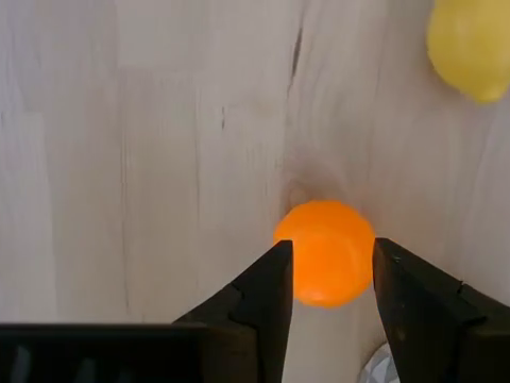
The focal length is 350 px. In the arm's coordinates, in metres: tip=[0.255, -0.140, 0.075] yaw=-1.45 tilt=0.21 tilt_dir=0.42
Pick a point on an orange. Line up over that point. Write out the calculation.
Orange: at (324, 252)
Going straight down, the gripper lands at: (322, 221)
Error right in the image ~ 0.001 m
Error up in the image ~ -0.012 m
Image right, in the arm's axes = (cos(yaw), sin(yaw)) = (cos(-1.45), sin(-1.45)) = (0.121, -0.993)
Image up, in the arm's axes = (-sin(yaw), cos(yaw)) = (0.993, 0.121)
Move = error right * image right + error up * image up = 0.001 * (0.121, -0.993) + (-0.012) * (0.993, 0.121) = (-0.012, -0.002) m
New position = tip + move = (0.255, -0.140) + (-0.012, -0.002) = (0.243, -0.142) m
Distance to move = sqrt((-0.012)**2 + (-0.002)**2) = 0.012 m
Lined up before the move (within 0.02 m)? 0.012 < 0.02, so yes
